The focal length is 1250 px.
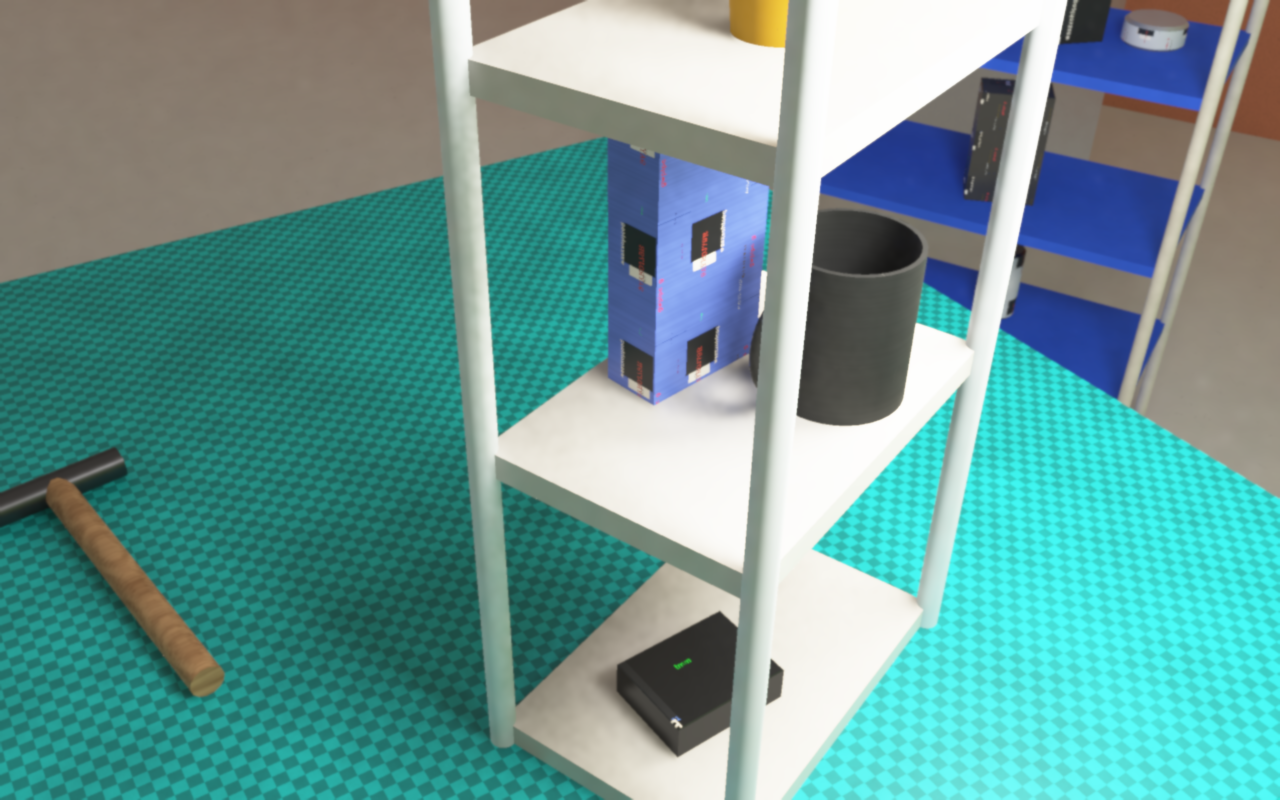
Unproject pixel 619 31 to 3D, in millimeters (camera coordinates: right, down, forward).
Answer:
(-10, -178, 603)

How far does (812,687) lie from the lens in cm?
86.2

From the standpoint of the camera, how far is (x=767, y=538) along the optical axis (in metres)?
0.590

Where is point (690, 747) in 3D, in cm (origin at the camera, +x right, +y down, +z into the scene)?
(3.3, 22.6, 81.3)

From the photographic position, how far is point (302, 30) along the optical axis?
157.29 inches

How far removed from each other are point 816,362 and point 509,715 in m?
0.317

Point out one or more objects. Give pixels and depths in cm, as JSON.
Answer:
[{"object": "box", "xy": [679, 270], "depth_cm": 70.1}, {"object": "hammer", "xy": [114, 559], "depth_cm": 94.7}]

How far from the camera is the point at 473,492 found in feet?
2.343

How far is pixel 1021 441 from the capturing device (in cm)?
112.7

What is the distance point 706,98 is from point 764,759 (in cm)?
45.9

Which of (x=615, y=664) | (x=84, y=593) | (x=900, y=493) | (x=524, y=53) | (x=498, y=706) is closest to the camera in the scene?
(x=524, y=53)

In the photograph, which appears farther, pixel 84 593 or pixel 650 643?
pixel 84 593

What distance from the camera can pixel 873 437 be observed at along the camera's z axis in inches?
28.26

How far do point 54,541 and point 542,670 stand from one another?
42.1 centimetres

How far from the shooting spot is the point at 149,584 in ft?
3.047

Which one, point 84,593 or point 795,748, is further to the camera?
point 84,593

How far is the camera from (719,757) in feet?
2.662

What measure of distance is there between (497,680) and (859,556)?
337 mm
